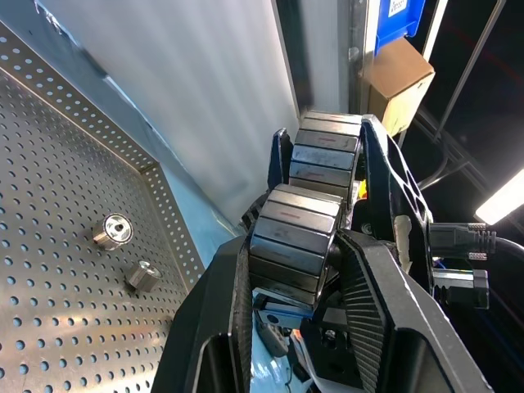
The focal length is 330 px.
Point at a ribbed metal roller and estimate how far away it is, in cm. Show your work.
Location: (297, 223)
Edges: (278, 296), (305, 189)
Size in pixels = sqrt((305 - 278)^2 + (296 - 189)^2) = 110 px
Actual size: about 3.4 cm
Depth = focal length * actual size / size in pixels = 330 * 3.4 / 110 = 10.2 cm
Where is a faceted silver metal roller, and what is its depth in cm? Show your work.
Location: (111, 231)
Edges: (97, 243), (128, 220)
Size in pixels = sqrt((128 - 97)^2 + (243 - 220)^2) = 39 px
Actual size: about 4.2 cm
Depth = focal length * actual size / size in pixels = 330 * 4.2 / 39 = 35.5 cm
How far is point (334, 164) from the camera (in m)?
0.11
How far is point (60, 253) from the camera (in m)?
0.31
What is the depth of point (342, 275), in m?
0.09
